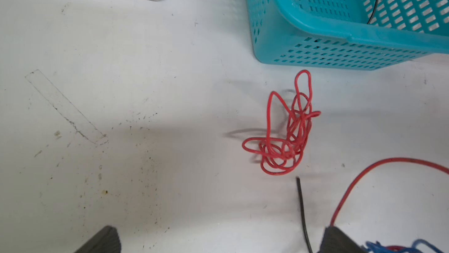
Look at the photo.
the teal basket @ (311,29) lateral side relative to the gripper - Right.
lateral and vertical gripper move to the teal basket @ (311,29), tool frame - Right: 65mm / up: 75mm.
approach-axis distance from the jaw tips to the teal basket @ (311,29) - 97mm.
